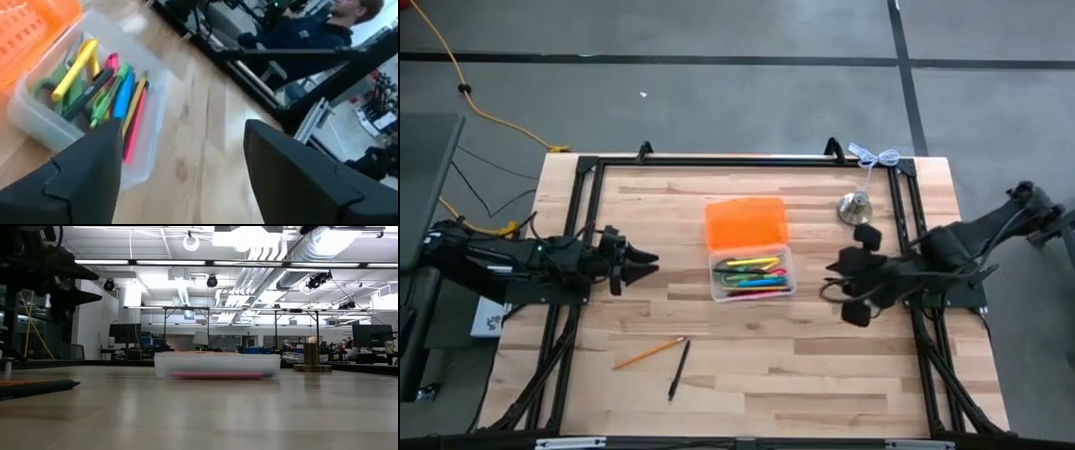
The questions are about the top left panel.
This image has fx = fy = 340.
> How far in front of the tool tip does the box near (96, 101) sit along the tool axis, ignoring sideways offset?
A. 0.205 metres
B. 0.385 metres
A
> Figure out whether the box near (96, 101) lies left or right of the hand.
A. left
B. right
A
